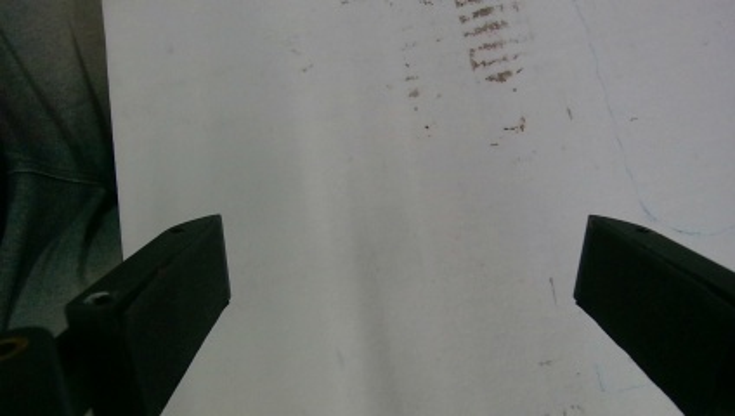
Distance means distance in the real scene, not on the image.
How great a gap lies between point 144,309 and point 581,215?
0.732ft

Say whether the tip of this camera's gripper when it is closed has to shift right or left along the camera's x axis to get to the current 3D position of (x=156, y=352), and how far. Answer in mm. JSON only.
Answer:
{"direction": "left", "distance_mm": 46}

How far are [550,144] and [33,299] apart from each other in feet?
1.33

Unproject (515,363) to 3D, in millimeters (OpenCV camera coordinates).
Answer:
(81, 84, 203)

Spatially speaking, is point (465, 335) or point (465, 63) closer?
point (465, 335)

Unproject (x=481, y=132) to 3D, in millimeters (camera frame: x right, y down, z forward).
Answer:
(68, -45, 224)

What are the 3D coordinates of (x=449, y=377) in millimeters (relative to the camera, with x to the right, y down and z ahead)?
(45, 91, 202)

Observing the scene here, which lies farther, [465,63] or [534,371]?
[465,63]

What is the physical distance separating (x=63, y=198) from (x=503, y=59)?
0.39 m

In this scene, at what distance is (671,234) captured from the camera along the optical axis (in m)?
0.21

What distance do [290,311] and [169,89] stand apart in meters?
0.15

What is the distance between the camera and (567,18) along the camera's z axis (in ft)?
0.78

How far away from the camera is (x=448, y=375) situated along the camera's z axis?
202 millimetres

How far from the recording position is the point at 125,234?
214mm

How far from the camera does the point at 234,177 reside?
219mm

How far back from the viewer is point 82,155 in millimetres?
363

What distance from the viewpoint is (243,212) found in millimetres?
216

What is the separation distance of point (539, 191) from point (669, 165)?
8.1cm

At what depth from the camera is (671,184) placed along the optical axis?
0.721 feet

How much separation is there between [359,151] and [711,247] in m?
0.21

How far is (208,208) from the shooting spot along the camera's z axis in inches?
8.51

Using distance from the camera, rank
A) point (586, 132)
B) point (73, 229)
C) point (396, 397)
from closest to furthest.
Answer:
1. point (396, 397)
2. point (586, 132)
3. point (73, 229)

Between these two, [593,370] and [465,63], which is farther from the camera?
[465,63]

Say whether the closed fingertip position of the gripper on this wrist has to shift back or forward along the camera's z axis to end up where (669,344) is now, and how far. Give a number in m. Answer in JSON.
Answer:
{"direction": "back", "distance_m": 0.041}

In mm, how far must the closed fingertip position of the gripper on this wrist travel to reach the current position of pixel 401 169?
112

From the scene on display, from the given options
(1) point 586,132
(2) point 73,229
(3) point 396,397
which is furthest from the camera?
(2) point 73,229

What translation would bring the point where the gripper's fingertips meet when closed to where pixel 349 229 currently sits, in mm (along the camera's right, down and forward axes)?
(-19, 6, 102)
